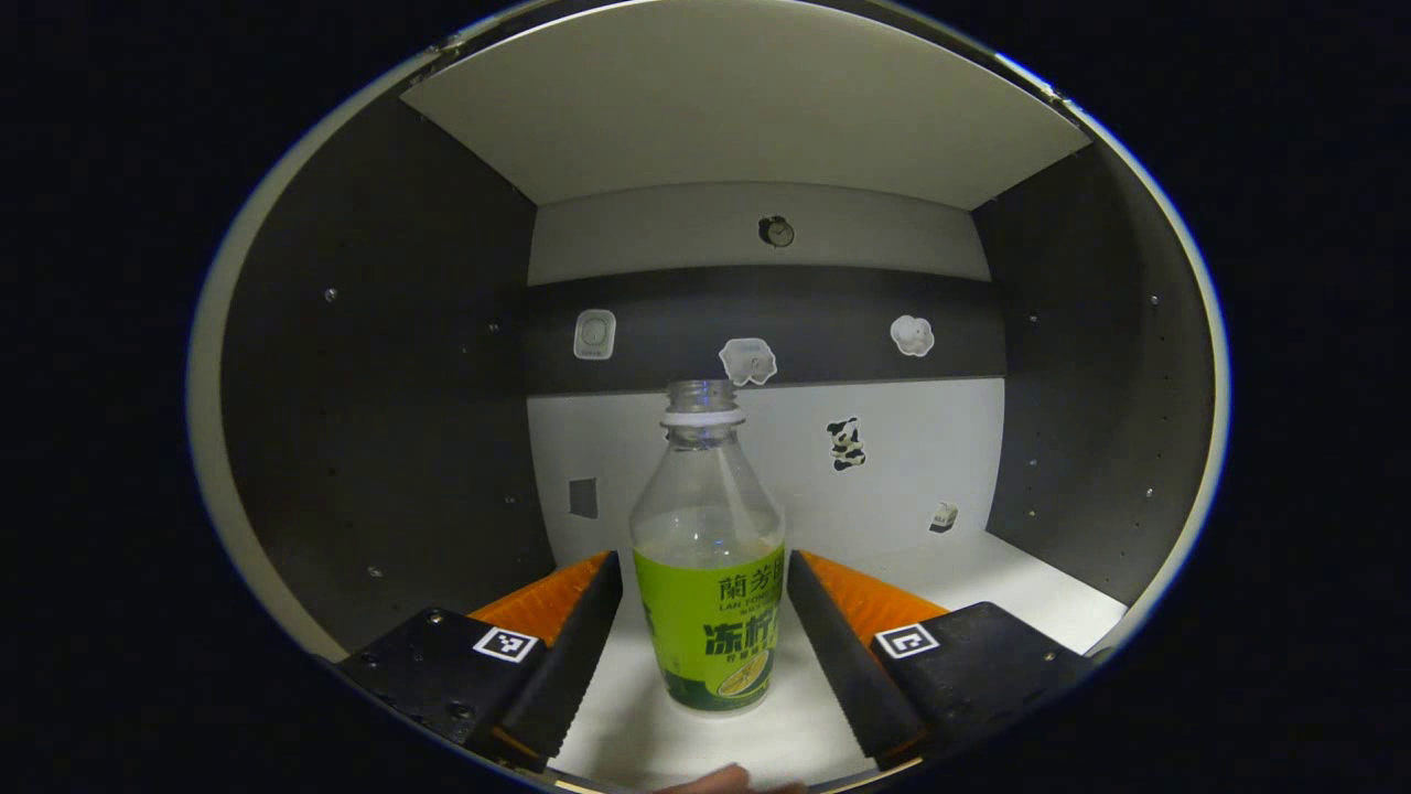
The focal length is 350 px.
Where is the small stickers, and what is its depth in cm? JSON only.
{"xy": [749, 360], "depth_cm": 27.4}
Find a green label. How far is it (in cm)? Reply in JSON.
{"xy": [711, 633], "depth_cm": 10.5}
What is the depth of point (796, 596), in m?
0.131
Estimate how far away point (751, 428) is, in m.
0.277
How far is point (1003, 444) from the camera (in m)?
0.274
